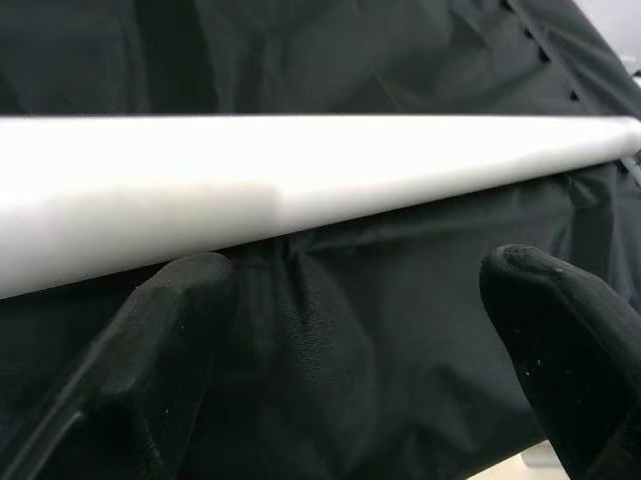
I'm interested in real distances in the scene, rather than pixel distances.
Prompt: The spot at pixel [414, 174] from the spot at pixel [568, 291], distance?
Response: around 0.087 m

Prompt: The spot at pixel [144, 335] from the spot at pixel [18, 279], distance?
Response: around 0.051 m

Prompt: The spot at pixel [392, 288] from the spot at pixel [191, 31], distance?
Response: around 0.134 m

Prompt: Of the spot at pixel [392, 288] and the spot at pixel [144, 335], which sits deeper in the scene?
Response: the spot at pixel [392, 288]

